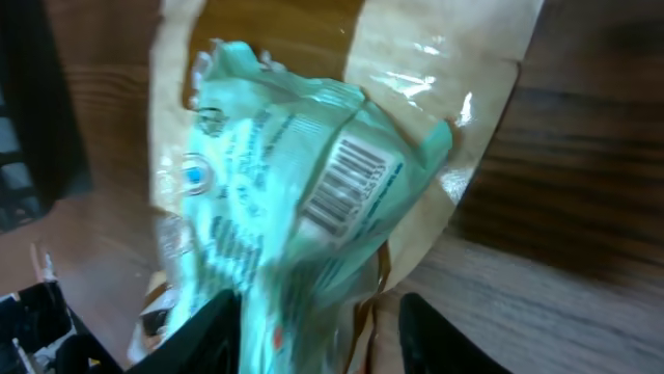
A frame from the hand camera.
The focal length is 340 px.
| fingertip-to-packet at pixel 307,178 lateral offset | Left: 0.6 cm |
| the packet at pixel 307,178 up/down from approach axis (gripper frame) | Up: 3.6 cm |
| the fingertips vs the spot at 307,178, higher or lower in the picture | Lower |
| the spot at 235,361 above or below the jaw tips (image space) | Below |
